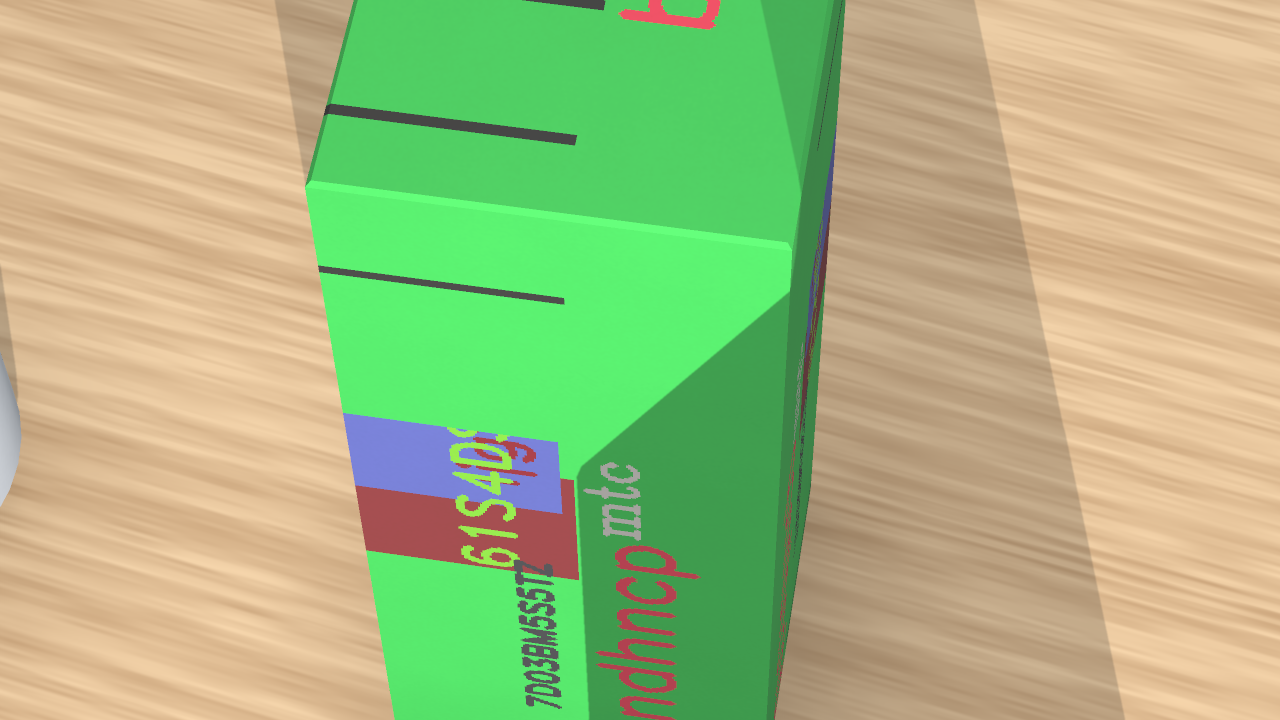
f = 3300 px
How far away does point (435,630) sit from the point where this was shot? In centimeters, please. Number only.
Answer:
59.2
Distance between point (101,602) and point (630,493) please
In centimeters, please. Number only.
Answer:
16.3
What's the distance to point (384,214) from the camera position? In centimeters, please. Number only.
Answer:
47.8
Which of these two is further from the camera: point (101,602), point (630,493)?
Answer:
point (101,602)
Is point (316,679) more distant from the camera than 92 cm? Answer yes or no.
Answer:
No.
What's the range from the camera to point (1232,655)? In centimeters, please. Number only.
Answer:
64.9
